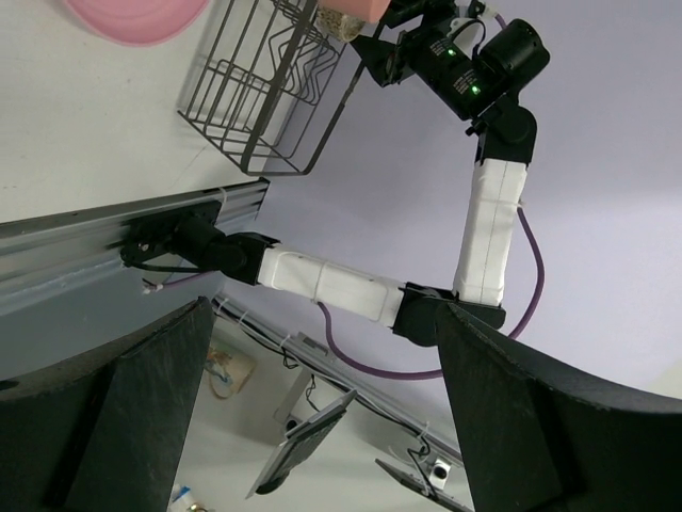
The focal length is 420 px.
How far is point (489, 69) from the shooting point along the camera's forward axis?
0.498 m

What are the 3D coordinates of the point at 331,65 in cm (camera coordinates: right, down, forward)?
(-1.4, -35.2, 75.8)

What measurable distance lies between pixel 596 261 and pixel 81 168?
786mm

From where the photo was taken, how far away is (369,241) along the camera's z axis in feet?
2.769

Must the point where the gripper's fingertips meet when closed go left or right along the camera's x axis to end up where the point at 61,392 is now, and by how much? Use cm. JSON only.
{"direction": "left", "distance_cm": 4.2}

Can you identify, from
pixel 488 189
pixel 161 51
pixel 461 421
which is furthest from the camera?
pixel 488 189

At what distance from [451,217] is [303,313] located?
0.385m

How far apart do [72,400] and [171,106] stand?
1.494 ft

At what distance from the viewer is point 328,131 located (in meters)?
0.687

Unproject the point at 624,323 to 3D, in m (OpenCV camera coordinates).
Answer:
(0.518, 0.118, 0.749)

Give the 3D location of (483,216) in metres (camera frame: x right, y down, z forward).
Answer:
(0.175, -0.052, 0.508)

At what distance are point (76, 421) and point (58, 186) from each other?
0.382 meters

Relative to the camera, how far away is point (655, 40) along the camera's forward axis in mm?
633

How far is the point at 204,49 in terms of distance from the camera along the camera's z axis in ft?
1.503

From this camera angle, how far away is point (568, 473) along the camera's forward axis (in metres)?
0.063

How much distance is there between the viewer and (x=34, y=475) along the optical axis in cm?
6.5

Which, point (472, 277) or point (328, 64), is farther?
point (328, 64)

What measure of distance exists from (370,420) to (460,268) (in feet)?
2.092

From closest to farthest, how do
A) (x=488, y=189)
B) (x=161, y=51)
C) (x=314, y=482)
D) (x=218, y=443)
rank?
(x=161, y=51)
(x=488, y=189)
(x=314, y=482)
(x=218, y=443)

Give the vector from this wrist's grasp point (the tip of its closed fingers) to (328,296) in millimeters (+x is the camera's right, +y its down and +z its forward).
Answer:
(-8, 31, 396)

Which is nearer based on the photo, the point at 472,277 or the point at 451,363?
the point at 451,363

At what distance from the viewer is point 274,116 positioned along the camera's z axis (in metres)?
0.729

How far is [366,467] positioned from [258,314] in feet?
1.638

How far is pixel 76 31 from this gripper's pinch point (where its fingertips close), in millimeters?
321

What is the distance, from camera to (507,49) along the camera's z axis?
483 mm

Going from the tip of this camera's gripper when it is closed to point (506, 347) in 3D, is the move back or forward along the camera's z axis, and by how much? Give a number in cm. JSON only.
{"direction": "back", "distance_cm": 5.0}

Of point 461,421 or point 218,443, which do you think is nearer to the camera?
point 461,421
